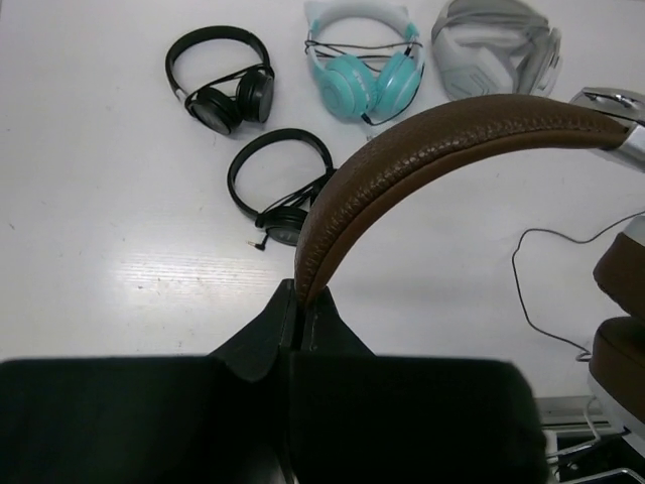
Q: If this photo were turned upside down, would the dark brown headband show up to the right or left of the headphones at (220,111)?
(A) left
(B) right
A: (A)
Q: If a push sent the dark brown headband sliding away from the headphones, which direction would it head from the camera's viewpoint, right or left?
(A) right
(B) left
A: (A)
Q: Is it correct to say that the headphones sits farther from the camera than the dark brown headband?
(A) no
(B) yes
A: (B)
